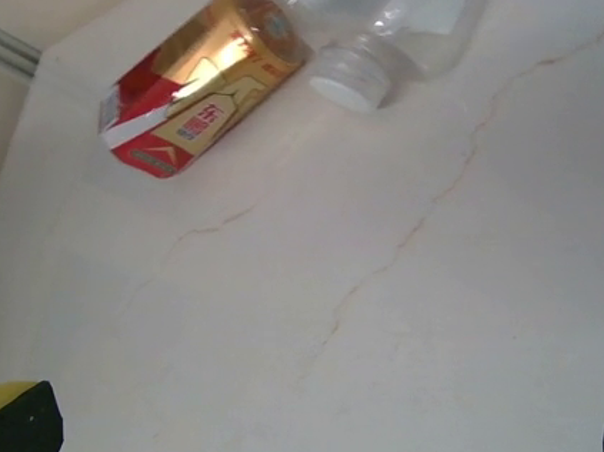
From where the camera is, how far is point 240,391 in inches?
12.20

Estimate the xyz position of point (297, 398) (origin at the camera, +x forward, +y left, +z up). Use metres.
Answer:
(0.282, 0.002, -0.086)

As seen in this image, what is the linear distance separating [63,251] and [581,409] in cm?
44.5

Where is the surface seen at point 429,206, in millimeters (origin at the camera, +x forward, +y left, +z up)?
(268, -61, 10)

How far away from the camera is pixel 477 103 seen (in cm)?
26.8

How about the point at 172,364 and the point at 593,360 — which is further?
the point at 172,364

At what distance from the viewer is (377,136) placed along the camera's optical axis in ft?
0.997

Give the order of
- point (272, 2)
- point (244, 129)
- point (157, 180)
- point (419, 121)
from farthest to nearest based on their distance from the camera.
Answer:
1. point (157, 180)
2. point (244, 129)
3. point (272, 2)
4. point (419, 121)

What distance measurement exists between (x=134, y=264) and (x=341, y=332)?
20.6cm

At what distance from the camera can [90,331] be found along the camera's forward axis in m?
0.433

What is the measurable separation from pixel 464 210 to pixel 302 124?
13.3 cm

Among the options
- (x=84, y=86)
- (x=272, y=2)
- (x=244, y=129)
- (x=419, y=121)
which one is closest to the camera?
(x=419, y=121)

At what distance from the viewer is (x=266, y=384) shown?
299 millimetres

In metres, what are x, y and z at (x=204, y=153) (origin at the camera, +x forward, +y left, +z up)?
(0.408, 0.070, 0.053)

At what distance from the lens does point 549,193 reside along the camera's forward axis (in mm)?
230

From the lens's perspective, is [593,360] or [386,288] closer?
[593,360]

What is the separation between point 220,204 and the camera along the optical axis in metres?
0.377

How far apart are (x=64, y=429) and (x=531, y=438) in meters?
0.336

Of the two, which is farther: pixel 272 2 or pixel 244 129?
pixel 244 129

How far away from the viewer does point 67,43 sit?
693mm

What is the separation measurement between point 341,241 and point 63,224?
33.5 centimetres

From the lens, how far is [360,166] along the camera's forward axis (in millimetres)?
306

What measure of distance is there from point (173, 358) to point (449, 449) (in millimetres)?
193
